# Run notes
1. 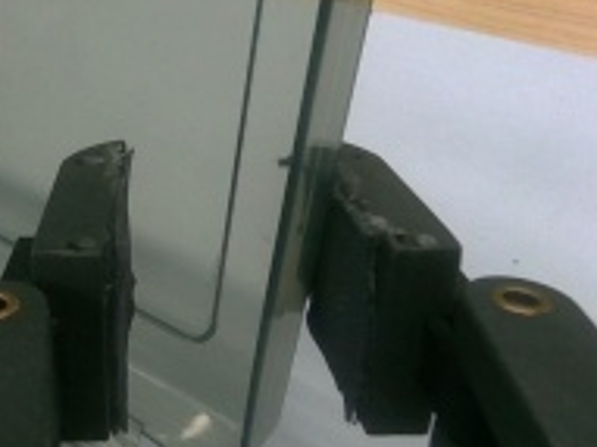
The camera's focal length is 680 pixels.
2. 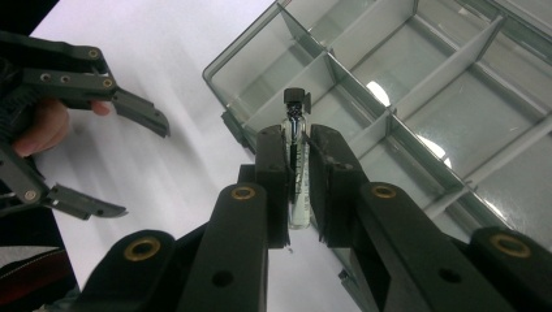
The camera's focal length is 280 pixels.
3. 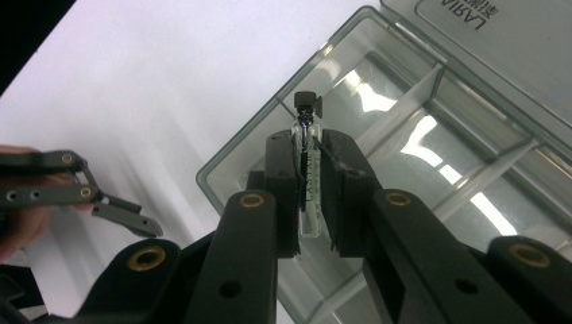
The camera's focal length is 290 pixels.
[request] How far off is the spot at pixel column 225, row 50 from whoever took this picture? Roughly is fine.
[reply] Around 221 mm
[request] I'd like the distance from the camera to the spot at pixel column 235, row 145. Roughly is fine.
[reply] Around 165 mm
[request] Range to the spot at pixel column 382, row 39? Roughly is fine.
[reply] Around 165 mm
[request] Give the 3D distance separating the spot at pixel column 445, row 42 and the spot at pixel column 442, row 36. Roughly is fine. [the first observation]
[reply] Around 3 mm
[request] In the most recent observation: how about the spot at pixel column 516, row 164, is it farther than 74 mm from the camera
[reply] Yep
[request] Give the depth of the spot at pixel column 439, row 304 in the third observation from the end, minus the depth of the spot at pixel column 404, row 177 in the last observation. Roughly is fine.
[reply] -85 mm
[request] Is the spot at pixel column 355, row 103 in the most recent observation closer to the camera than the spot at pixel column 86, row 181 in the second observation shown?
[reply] Yep
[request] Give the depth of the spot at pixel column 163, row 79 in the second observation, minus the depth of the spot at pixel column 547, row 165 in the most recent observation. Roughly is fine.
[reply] 104 mm
